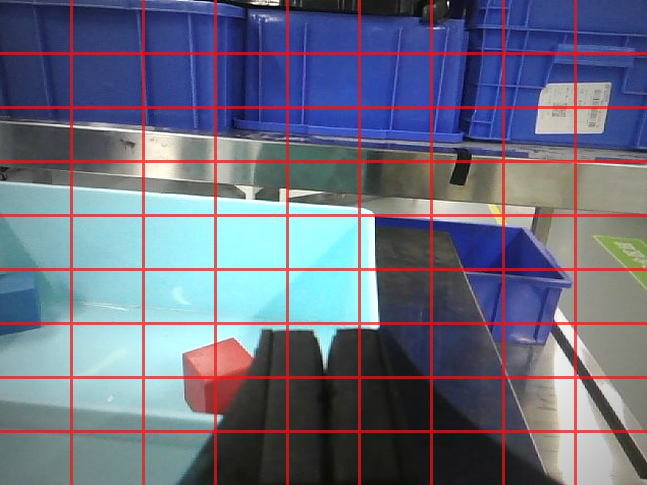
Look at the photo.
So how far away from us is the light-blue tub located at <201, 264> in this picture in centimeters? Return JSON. {"estimate_cm": 41.1}
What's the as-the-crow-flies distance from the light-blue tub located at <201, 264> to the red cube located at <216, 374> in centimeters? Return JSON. {"estimate_cm": 13.6}
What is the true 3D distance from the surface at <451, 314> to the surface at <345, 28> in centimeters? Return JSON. {"estimate_cm": 47.1}
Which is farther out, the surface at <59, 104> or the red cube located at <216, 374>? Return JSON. {"estimate": "surface at <59, 104>"}
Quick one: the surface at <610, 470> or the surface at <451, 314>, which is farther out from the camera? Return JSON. {"estimate": "surface at <610, 470>"}
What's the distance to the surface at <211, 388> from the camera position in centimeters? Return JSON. {"estimate_cm": 29.2}
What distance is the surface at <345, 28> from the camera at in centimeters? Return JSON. {"estimate_cm": 71.9}
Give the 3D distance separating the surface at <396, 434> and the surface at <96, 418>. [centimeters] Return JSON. {"estimate_cm": 14.3}
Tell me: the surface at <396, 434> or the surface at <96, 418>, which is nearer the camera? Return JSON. {"estimate": "surface at <396, 434>"}
